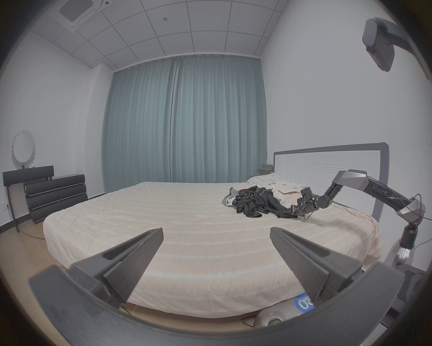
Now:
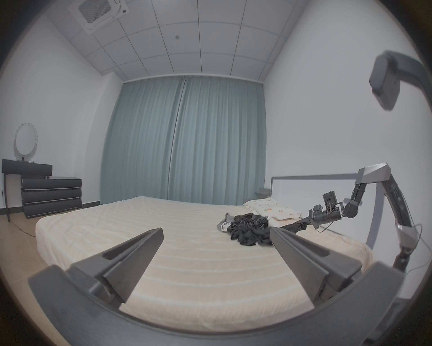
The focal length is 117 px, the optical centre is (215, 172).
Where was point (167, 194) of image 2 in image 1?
[170, 176]
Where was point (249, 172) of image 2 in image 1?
[251, 149]
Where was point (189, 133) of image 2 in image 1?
[186, 114]
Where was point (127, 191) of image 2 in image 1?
[130, 180]
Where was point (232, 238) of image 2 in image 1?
[238, 212]
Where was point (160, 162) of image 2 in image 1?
[161, 146]
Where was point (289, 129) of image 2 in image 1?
[289, 103]
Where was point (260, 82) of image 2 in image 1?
[257, 57]
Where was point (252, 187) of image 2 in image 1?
[255, 164]
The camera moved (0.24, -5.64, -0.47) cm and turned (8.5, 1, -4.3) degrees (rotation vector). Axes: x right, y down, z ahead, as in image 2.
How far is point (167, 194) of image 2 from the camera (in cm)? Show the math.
In image 1: (170, 176)
Lens distortion: small
With the camera's turn undone = (170, 176) rotated by (-8.5, -1, 4.3) degrees = (166, 190)
Disparity in y = 190 - 194 = -4 px, too small to triangulate
Depth ~ 192.8 cm
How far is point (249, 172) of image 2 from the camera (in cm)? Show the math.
In image 1: (251, 149)
Lens distortion: small
With the camera's turn undone = (251, 149) rotated by (-8.5, -1, 4.3) degrees = (249, 169)
Disparity in y = 169 - 172 = -3 px, too small to triangulate
Depth ~ 202.8 cm
